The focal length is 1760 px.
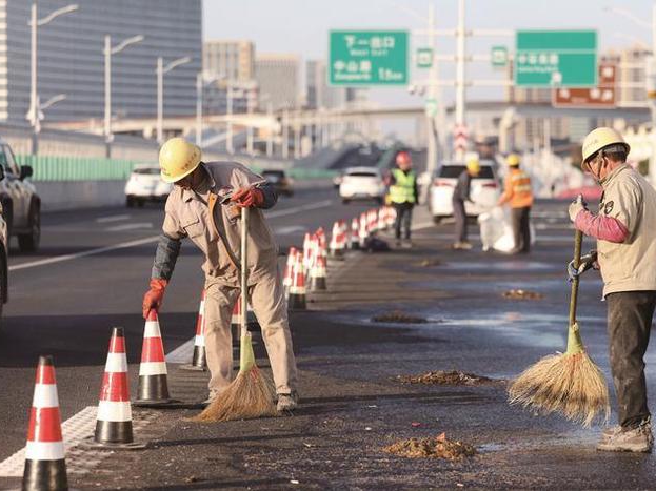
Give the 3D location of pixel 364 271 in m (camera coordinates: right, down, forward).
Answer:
(0.52, 0.37, 24.99)

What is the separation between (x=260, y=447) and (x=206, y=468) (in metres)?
0.73

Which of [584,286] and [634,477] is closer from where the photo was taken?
[634,477]

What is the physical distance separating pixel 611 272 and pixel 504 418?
1462 mm

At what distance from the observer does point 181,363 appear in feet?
42.5

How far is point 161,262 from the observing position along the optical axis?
10.2 m

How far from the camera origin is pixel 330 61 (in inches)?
2640

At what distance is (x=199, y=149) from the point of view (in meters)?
10.0

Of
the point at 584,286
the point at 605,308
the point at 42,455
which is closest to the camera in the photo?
the point at 42,455

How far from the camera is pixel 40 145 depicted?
198 ft

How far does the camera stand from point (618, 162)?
9198 mm

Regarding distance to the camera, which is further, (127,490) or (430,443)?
(430,443)

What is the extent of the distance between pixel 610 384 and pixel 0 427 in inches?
169

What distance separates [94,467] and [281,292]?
255 centimetres

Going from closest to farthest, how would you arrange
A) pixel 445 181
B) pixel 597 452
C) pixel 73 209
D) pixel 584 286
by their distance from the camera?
pixel 597 452 → pixel 584 286 → pixel 445 181 → pixel 73 209

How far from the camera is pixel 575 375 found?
9775 millimetres

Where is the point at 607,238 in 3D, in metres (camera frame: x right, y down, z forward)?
(1.42, -0.04, 8.98)

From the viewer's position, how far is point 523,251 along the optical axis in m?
30.8

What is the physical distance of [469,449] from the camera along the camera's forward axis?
353 inches

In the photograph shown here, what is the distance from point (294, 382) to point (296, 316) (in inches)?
269

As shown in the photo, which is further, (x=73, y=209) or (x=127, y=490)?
(x=73, y=209)

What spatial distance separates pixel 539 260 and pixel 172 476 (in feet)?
69.1

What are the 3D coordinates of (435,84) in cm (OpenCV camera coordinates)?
(402, -603, 6594)
